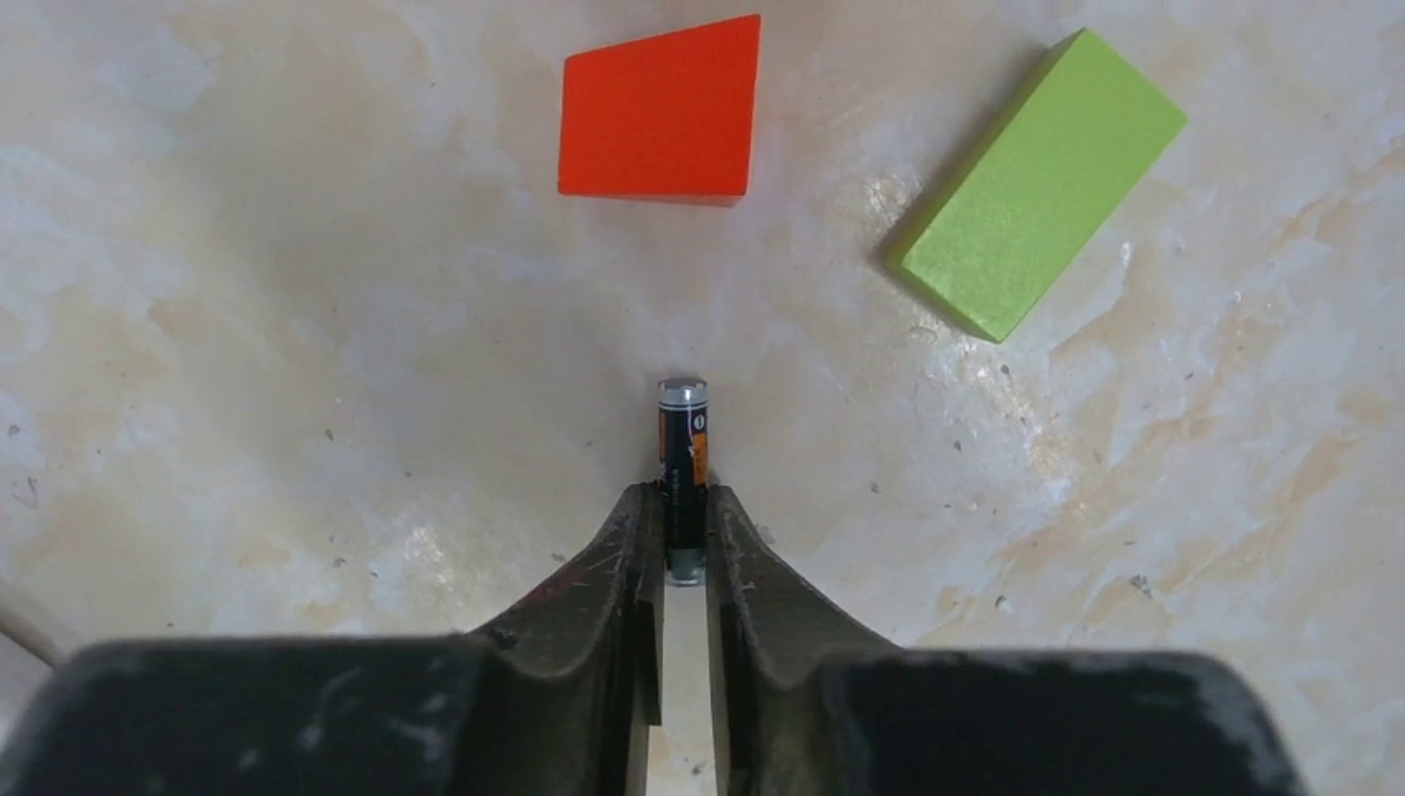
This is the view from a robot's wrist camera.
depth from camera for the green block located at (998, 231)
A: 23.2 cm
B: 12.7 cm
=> B
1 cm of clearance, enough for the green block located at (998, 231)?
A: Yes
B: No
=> B
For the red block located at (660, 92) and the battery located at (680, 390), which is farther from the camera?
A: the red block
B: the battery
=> B
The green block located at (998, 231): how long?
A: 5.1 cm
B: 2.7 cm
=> A
